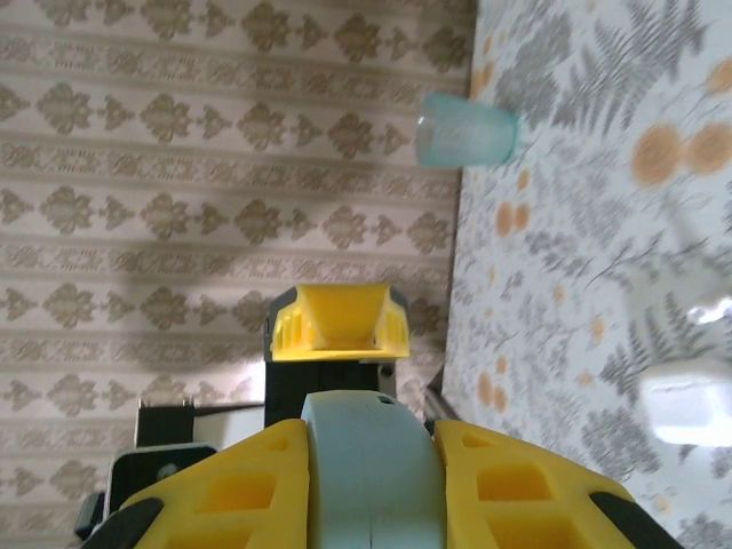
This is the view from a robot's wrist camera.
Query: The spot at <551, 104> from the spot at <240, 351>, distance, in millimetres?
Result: 559
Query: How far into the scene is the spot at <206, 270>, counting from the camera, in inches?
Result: 27.1
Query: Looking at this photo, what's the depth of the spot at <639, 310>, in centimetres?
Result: 30.2
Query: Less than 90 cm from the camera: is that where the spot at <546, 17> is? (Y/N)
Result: Y
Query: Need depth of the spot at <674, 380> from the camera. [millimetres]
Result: 246
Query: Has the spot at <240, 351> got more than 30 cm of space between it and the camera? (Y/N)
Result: Y
